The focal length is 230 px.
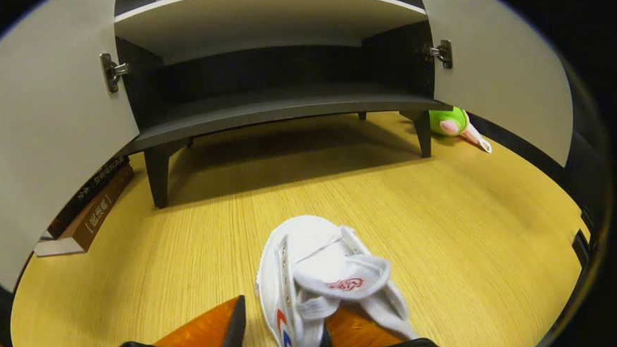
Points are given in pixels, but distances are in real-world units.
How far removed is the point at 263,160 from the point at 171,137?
189 millimetres

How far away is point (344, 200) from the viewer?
27.0 cm

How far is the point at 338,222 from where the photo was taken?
23.8 cm

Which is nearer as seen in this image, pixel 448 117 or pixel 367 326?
pixel 367 326

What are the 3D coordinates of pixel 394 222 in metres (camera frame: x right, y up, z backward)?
(0.095, -0.058, -0.230)

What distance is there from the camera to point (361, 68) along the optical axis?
1.618 feet

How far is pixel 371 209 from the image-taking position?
9.98 inches

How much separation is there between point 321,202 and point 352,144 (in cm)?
19.3

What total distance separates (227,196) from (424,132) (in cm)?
33.3

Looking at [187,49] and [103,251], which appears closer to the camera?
[103,251]

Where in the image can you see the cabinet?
[268, 15]

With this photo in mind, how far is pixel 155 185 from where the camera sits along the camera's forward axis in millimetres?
266

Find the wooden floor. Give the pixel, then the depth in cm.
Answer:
(466, 242), 19.2 cm

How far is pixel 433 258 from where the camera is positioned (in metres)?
0.180

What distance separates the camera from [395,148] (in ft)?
1.321

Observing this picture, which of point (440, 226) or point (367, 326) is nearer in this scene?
point (367, 326)

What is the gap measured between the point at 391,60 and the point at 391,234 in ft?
1.253

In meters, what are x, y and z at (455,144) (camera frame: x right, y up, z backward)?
(0.334, 0.087, -0.432)

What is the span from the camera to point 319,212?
25.6cm
